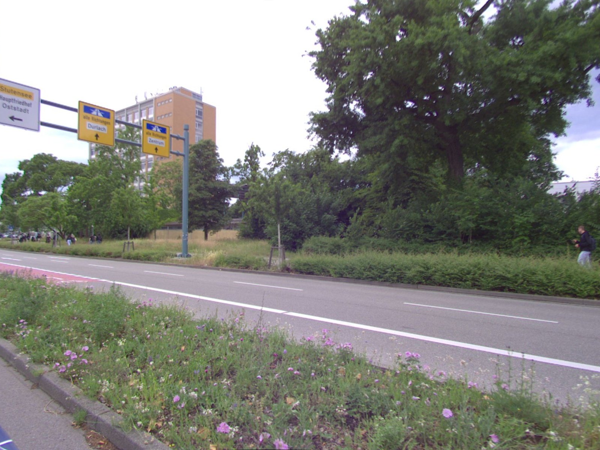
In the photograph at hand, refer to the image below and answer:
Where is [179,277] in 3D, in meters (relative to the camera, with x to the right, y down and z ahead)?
(-4.68, 1.98, 14.26)

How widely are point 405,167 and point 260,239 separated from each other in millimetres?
23662

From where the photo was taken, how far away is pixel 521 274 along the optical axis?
10.6 meters

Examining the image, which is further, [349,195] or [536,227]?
[349,195]

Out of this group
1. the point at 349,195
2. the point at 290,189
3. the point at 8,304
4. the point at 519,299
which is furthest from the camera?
the point at 349,195

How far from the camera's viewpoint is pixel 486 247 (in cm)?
1741

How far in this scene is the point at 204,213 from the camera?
119 ft

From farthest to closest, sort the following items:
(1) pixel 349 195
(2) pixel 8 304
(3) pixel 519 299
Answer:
(1) pixel 349 195
(3) pixel 519 299
(2) pixel 8 304

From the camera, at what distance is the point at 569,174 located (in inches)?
1329

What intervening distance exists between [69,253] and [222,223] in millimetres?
13660

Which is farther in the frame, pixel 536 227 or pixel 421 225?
pixel 421 225

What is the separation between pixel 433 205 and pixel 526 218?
448 centimetres

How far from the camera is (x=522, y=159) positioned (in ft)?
75.4

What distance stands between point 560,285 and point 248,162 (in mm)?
34800

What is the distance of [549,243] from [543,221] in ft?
4.21

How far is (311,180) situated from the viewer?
36.7 m

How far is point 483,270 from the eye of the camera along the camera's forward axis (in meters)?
11.2

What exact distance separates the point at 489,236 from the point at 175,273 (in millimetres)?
14075

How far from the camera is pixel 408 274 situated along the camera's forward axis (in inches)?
484

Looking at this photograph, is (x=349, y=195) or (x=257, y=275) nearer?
(x=257, y=275)

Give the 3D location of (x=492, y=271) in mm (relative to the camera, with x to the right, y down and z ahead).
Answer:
(5434, 1272, 11082)

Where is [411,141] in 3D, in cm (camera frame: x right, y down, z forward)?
(532, -390, 1839)

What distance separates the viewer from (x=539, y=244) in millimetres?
16395
